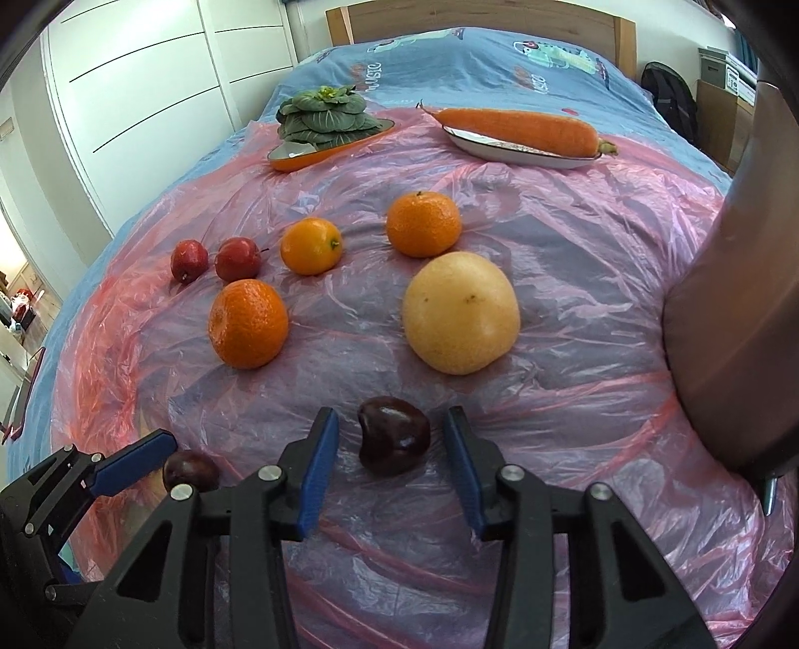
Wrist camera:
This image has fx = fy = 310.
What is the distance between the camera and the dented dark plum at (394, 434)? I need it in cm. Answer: 10.3 centimetres
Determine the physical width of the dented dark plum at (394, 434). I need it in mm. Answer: 25 millimetres
